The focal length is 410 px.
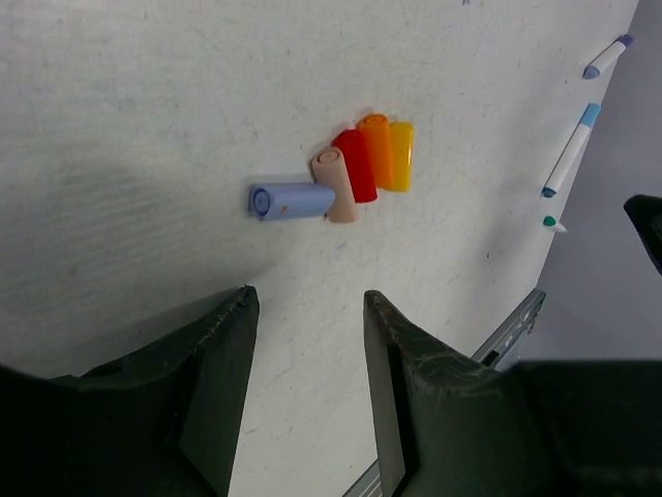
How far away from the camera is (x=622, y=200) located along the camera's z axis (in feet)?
1.84

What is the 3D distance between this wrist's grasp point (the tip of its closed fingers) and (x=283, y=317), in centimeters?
3.1

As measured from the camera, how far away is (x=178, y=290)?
129 mm

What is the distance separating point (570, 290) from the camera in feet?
2.15

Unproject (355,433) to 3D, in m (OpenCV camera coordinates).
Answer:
(0.023, 0.131, 0.293)

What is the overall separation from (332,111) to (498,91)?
0.16m

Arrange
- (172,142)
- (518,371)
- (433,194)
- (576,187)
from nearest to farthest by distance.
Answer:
(518,371), (172,142), (433,194), (576,187)

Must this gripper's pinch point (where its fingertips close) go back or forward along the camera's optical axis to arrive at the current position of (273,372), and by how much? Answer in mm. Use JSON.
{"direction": "forward", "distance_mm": 37}

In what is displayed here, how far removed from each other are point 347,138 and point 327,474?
9.31 inches

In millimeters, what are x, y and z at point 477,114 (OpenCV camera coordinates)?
(93, -84, 244)

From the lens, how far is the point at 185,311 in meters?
0.14

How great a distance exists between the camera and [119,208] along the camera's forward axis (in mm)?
105

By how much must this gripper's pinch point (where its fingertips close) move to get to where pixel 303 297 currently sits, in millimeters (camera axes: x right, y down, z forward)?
(-3, 3, 32)

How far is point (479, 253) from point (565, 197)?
0.28 meters

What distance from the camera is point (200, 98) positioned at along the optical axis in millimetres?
110

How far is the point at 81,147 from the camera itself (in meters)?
0.09

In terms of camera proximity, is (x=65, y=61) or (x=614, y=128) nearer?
(x=65, y=61)

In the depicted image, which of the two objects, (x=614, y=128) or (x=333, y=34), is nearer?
(x=333, y=34)

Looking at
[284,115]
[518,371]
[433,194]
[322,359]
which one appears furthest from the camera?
[433,194]

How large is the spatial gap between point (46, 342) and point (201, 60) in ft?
0.28

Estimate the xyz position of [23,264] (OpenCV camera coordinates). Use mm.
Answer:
(-70, 3, 93)

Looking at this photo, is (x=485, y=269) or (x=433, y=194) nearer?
(x=433, y=194)

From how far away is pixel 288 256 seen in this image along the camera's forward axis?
6.43 inches

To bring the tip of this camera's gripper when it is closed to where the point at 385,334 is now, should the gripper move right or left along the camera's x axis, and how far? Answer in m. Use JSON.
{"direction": "right", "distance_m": 0.020}

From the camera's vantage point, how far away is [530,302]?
0.66m

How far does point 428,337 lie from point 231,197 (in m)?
0.07
